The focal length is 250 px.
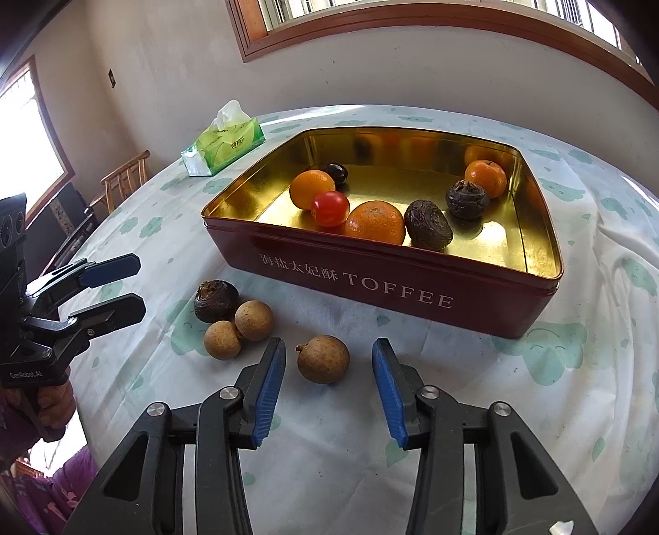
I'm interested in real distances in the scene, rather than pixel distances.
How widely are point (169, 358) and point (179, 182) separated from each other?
1.254 ft

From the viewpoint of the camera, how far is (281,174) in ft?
0.811

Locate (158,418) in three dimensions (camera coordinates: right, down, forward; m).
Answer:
(-0.053, 0.043, 0.057)

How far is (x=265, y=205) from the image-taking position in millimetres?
240

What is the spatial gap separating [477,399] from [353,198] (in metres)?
0.193

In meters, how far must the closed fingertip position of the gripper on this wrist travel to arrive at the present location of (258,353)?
0.045

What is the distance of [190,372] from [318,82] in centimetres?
80.0

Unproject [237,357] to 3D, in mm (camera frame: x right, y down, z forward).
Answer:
(-55, 47, 143)

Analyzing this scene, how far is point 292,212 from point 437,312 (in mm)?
160

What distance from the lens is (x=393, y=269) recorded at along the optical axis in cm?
11.9

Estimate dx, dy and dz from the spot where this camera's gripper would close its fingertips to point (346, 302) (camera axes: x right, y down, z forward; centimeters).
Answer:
(1.0, -2.3, 2.6)

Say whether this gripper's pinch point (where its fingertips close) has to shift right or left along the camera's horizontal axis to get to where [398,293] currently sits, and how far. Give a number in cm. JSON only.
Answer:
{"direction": "right", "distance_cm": 3.6}

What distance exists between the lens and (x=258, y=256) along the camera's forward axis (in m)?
0.166

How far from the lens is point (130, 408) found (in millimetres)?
127

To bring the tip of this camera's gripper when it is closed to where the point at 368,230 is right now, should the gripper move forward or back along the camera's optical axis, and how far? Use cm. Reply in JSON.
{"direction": "forward", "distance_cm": 2.6}

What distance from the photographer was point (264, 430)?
0.238ft

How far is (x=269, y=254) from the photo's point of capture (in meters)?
0.158

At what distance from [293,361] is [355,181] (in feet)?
0.632

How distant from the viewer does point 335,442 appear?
10.3 centimetres

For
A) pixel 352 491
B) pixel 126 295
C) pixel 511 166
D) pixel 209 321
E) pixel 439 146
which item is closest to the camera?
pixel 352 491

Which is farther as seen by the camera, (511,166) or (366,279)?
(511,166)

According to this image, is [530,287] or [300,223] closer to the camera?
[530,287]

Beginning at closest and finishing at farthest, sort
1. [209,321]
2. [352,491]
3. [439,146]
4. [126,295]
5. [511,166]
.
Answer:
1. [352,491]
2. [126,295]
3. [209,321]
4. [511,166]
5. [439,146]

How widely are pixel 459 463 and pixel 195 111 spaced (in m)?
1.468

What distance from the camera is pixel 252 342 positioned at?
0.487 ft

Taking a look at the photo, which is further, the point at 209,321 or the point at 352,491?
the point at 209,321

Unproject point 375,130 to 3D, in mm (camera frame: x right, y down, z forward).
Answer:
(49, -156, 228)
